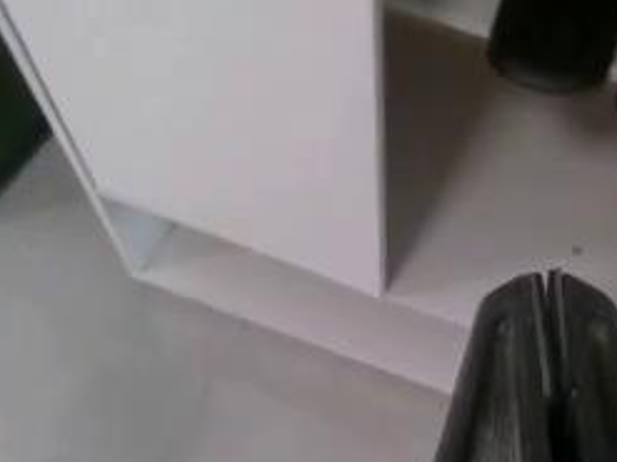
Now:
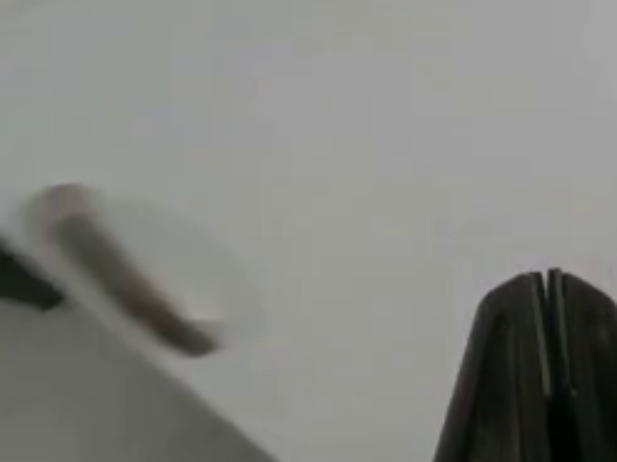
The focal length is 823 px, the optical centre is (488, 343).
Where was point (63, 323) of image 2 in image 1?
out of view
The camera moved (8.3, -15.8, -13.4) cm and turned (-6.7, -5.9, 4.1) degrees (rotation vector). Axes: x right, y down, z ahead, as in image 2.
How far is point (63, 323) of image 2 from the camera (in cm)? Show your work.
Match in image 1: out of view, so can't triangulate
Depth by eye ≈ 97.8 cm
